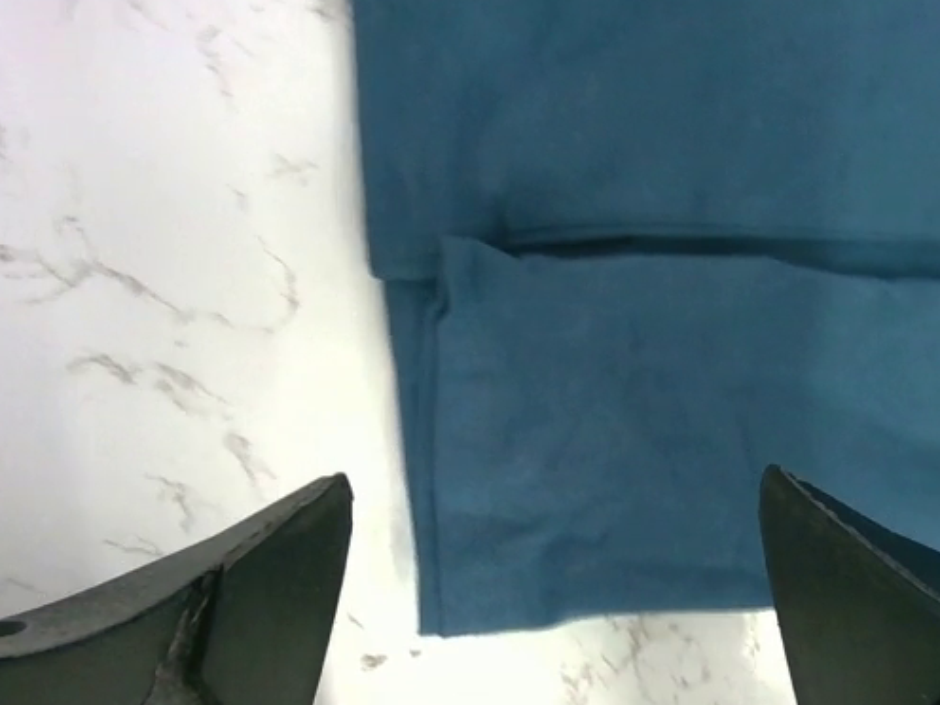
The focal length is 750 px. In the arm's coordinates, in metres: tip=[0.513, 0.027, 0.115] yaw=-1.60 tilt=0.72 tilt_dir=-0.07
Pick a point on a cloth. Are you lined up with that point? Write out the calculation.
Cloth: pixel (901, 116)
Going straight down, the gripper lands at: (544, 408)
Gap right in the image ~ 0.112 m
Gap up in the image ~ 0.092 m
Image right, in the arm's axes = (cos(yaw), sin(yaw)) = (cos(-1.60), sin(-1.60)) = (-0.029, -1.000)
Image up, in the arm's axes = (-sin(yaw), cos(yaw)) = (1.000, -0.029)
Move = gap right * image right + gap up * image up = 0.112 * (-0.029, -1.000) + 0.092 * (1.000, -0.029) = (0.089, -0.115) m
Goal = tip + move = (0.513, 0.027) + (0.089, -0.115) = (0.602, -0.088) m
Length of the move = sqrt(0.089**2 + (-0.115)**2) = 0.145 m
Lined up (within 0.02 m)? 0.145 >= 0.02, so no
